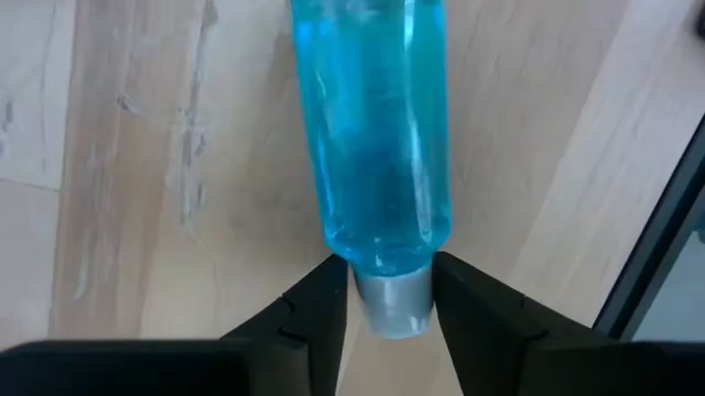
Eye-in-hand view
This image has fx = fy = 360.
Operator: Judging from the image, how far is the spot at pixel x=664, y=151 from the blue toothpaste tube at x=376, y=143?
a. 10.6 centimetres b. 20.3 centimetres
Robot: a
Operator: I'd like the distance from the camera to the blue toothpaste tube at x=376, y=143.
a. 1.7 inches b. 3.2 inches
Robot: b
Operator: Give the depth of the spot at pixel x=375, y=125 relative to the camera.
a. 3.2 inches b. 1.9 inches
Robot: a
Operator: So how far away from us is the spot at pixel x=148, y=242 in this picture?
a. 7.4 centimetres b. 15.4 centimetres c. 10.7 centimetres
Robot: c
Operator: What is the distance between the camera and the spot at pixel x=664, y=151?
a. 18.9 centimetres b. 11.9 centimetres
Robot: b
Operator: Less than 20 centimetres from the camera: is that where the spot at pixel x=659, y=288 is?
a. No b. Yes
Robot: b
